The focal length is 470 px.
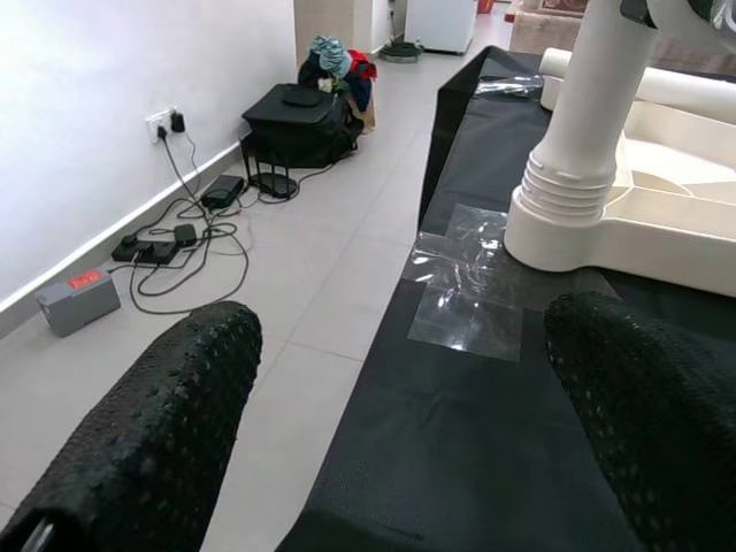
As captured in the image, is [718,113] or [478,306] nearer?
[478,306]

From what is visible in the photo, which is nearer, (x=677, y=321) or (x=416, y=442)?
(x=416, y=442)

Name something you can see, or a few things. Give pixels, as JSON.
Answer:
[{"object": "black bag", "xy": [301, 121]}]

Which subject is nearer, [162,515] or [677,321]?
[162,515]

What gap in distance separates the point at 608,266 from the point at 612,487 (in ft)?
0.784

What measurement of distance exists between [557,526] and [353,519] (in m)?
0.071

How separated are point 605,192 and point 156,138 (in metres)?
1.497

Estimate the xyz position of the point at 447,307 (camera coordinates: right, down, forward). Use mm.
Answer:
(42, 18, 260)

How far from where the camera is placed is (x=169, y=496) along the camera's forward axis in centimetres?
6.2

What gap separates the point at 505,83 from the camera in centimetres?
65.2

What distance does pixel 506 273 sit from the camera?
0.944 feet

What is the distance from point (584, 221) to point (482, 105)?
358 millimetres

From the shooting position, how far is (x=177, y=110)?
59.66 inches

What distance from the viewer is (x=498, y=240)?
32.0 cm

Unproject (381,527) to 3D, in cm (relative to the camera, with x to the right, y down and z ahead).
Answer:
(0.3, 8.8, 16.3)

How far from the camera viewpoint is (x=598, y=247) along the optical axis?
0.283 m

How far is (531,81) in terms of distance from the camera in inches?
25.53

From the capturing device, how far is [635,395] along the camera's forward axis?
0.232 ft
